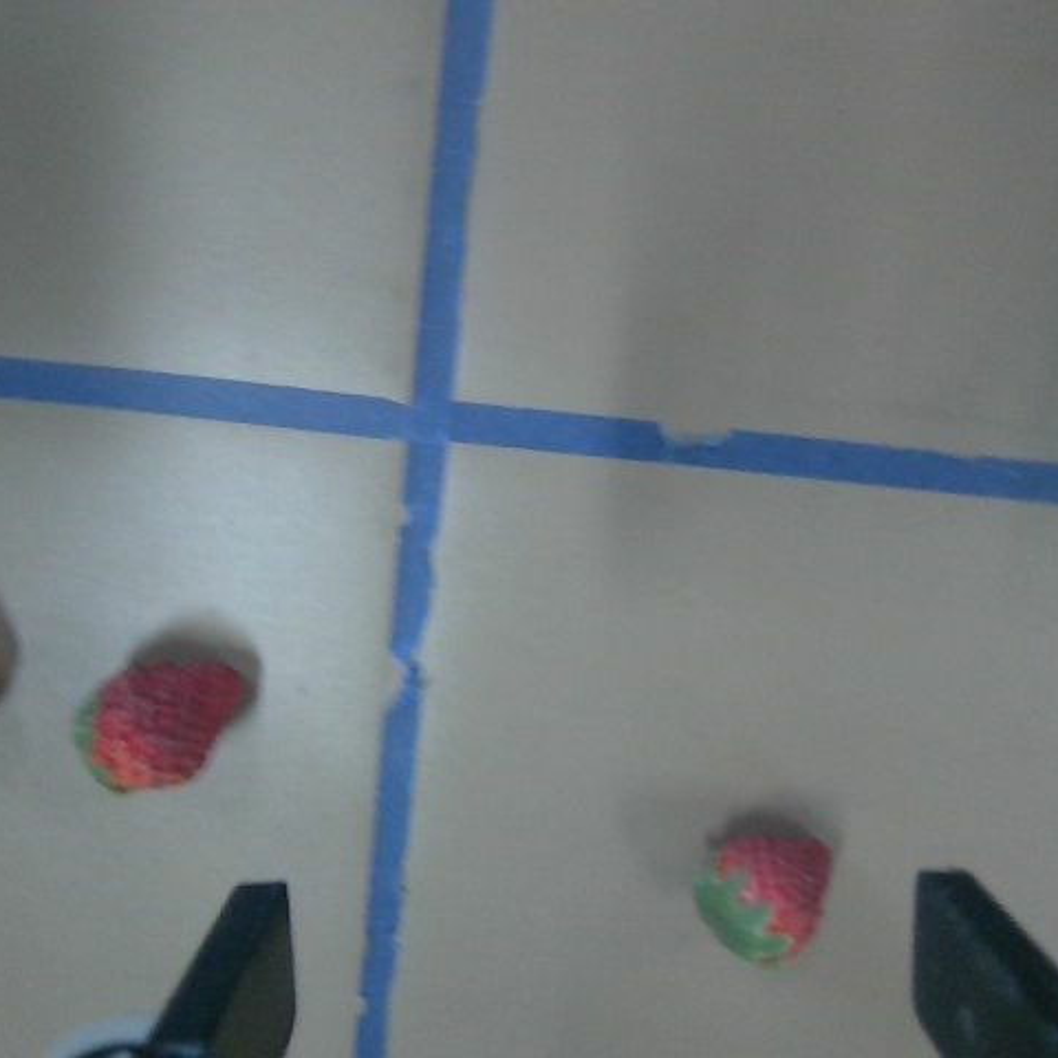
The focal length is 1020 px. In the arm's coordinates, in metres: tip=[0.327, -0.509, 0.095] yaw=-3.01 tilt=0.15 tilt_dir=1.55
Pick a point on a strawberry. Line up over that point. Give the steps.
Strawberry: pixel (763, 882)
Where the gripper would land: (579, 661)
Error right in the picture ≈ 0.044 m
Error up in the picture ≈ -0.051 m
Picture right, in the arm's axes = (cos(yaw), sin(yaw)) = (cos(-3.01), sin(-3.01)) = (-0.991, -0.131)
Picture up, in the arm's axes = (-sin(yaw), cos(yaw)) = (0.131, -0.991)
Move = error right * picture right + error up * picture up = 0.044 * (-0.991, -0.131) + (-0.051) * (0.131, -0.991) = (-0.050, 0.045) m
Target = tip + move = (0.327, -0.509) + (-0.050, 0.045) = (0.277, -0.464) m
Length of the move = sqrt((-0.050)^2 + 0.045^2) = 0.067 m
Already lined up (within 0.02 m)? 0.067 >= 0.02, so no
